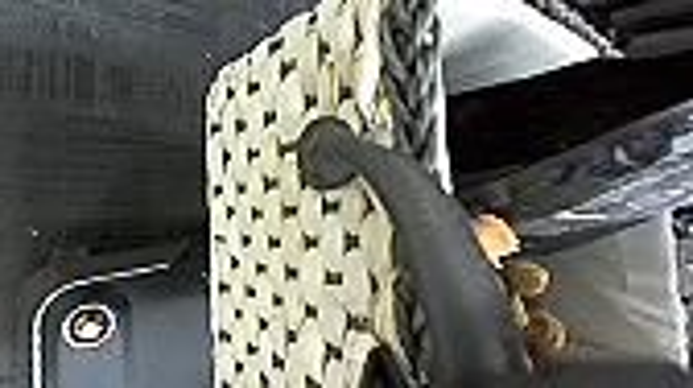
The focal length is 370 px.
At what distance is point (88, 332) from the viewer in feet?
1.480

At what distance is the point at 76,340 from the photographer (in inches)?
17.47

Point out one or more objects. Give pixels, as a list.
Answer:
- basket (299,257)
